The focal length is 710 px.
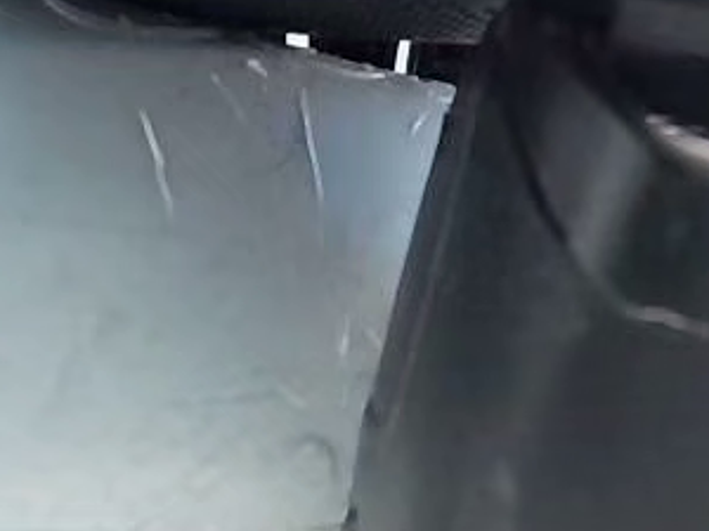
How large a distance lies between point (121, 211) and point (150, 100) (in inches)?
0.51

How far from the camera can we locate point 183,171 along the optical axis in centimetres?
8.1

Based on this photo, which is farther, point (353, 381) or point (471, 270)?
point (353, 381)

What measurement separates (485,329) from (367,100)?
0.031 m

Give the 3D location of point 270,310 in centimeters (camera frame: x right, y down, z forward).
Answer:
(-1.0, 0.5, 8.6)

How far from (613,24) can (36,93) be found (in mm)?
59

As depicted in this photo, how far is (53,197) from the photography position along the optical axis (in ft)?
0.256

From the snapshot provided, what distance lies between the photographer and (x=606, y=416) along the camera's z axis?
0.066 metres

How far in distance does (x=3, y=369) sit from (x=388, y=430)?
0.137 feet

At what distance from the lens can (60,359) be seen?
0.080m

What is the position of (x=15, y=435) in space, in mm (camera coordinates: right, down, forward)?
(-36, 18, 79)

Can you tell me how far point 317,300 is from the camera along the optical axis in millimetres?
87

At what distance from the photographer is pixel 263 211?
0.084m

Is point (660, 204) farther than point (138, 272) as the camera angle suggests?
No

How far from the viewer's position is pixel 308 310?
0.285ft

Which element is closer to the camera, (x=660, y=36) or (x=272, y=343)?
(x=660, y=36)

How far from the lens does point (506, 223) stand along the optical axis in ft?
0.209
